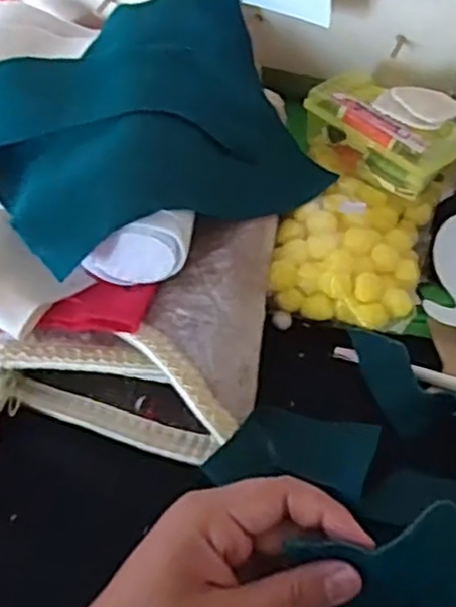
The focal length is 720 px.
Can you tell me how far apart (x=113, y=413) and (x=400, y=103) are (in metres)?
0.310

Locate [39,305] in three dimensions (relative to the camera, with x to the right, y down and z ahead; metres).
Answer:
(-0.121, 0.000, 0.485)

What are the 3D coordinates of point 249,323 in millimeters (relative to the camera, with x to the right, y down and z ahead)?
(15, 13, 494)

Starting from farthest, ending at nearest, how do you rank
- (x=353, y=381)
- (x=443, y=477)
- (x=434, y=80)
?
1. (x=434, y=80)
2. (x=353, y=381)
3. (x=443, y=477)

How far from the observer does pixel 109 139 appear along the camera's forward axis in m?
0.488

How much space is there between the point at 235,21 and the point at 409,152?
19.8 cm

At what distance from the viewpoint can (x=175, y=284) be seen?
0.504m

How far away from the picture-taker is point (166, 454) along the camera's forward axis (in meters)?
0.464

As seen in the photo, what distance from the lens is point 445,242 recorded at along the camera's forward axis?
21.13 inches

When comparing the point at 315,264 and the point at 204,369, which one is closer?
the point at 204,369

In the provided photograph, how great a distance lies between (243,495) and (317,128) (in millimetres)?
363

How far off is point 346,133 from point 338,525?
0.332 metres

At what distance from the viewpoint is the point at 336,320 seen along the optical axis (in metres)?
0.514

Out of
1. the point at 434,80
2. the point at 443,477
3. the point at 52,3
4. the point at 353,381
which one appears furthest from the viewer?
the point at 52,3

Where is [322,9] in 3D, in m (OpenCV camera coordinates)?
(0.075, -0.234, 0.555)

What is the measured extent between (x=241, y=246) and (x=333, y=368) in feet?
0.360

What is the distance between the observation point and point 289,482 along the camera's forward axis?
13.33 inches

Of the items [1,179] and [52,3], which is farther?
[52,3]

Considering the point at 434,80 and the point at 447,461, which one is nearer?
the point at 447,461

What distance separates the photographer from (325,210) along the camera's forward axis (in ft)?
1.827

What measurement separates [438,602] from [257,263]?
0.881 feet

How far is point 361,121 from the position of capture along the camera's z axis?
1.811 ft

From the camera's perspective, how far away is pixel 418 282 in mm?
523
